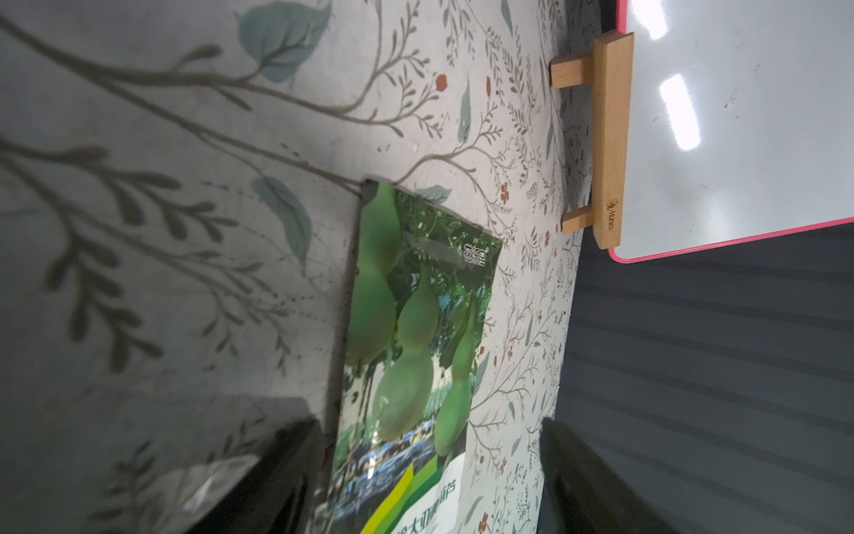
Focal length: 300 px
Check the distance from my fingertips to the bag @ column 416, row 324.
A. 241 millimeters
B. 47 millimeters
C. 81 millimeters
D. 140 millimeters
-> B
